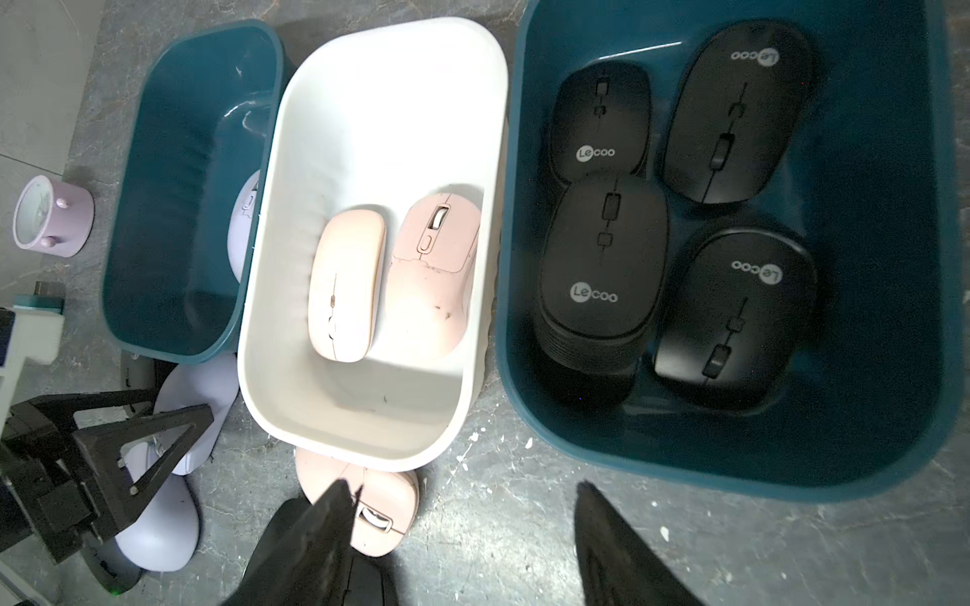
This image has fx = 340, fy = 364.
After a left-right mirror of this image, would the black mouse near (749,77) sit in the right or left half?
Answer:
left
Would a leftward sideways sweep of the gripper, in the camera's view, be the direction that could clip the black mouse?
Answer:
no
